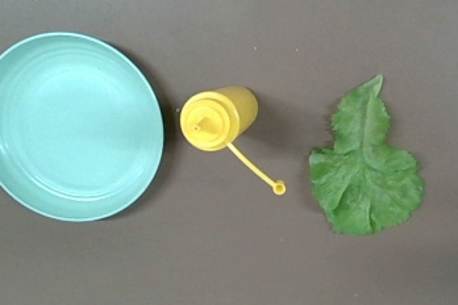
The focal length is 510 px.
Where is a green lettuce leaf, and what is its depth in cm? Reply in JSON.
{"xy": [369, 187], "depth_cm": 54.6}
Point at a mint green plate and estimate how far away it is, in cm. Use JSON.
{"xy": [67, 111], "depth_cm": 54.2}
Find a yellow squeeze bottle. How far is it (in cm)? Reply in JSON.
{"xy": [216, 117], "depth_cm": 39.3}
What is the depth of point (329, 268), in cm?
57.5
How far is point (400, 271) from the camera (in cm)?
57.2
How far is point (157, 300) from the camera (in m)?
0.588
